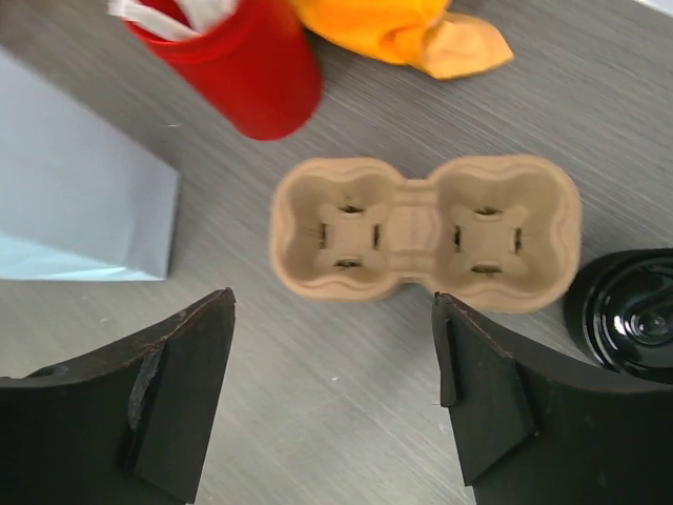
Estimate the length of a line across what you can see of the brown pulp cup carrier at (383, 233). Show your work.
Physical span ~ 21.4 cm
Edges: (270, 233), (579, 233)
Span in pixels = 579 - 270 = 309 px
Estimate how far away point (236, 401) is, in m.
0.374
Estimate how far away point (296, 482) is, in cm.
35.1
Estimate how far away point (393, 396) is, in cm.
34.3
